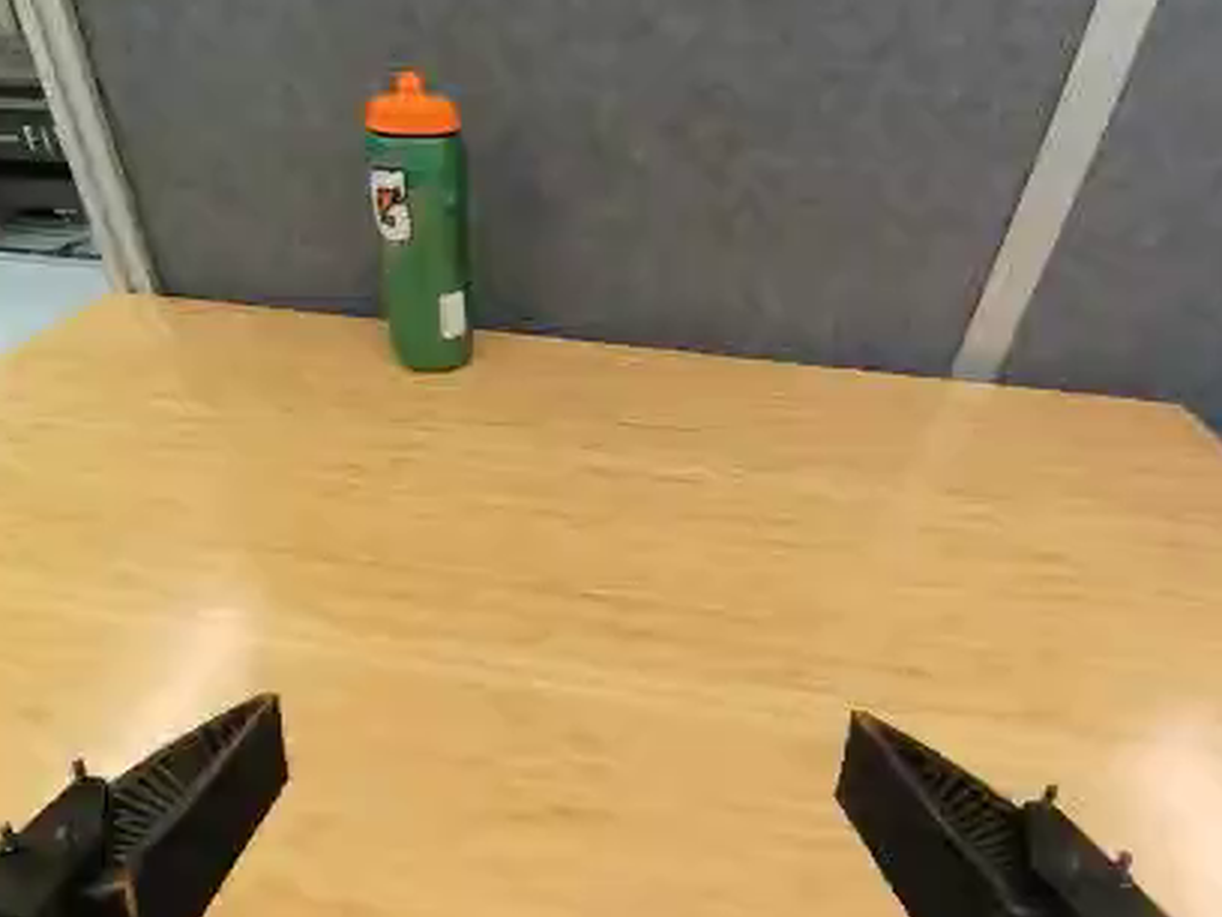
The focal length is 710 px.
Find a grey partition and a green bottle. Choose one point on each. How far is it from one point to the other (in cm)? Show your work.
Grey partition: at (777, 85), depth ≈ 56.1 cm
Green bottle: at (420, 235), depth ≈ 55.6 cm
Difference in the image plane ≈ 30.6 cm
Depth difference = 56.1 − 55.6 = 0.5 cm
Straight-line distance = √(difference in the image plane² + depth difference²) = √(30.6² + 0.5²) = 30.6 cm
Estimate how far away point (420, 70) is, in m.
0.595
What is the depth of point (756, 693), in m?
0.371
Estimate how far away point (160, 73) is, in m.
0.630
